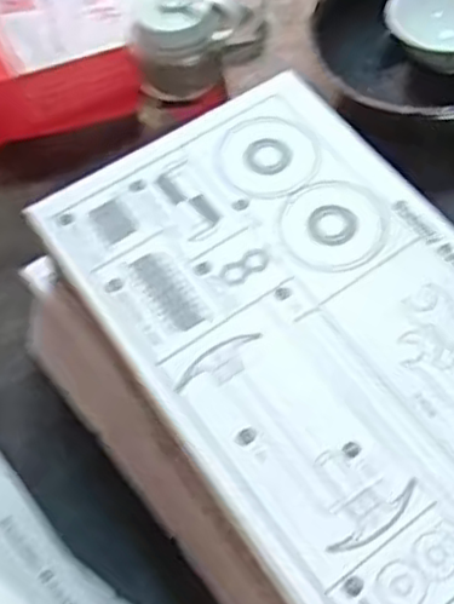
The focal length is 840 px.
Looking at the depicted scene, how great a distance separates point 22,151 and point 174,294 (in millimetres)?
388

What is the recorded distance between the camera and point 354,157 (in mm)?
593

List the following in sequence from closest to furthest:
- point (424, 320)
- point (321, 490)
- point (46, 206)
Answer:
point (321, 490), point (424, 320), point (46, 206)

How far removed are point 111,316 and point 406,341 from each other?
18.7cm

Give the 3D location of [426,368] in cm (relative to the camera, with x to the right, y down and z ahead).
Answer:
(12.2, 4.0, 51.4)

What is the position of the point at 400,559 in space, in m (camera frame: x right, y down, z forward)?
(0.092, 0.135, 0.457)

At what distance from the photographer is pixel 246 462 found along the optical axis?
1.610 feet

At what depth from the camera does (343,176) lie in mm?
584

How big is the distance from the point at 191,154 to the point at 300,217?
9.8 centimetres

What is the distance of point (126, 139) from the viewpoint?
0.831m

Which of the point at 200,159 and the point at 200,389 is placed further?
the point at 200,159

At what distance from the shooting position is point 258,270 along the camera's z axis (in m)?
0.554

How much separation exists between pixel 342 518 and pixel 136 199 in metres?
0.257

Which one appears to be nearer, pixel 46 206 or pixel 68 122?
pixel 46 206

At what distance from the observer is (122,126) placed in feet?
2.682

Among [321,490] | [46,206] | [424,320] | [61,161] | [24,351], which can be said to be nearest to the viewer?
[321,490]

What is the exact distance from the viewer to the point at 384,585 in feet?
1.480

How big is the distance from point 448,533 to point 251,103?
13.31 inches

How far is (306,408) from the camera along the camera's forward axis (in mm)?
507

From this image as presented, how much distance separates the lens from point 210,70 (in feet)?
2.452

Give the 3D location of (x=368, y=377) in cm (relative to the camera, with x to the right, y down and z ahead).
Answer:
(8.6, 4.5, 51.5)

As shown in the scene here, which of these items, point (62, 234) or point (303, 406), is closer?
point (303, 406)

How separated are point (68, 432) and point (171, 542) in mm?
124
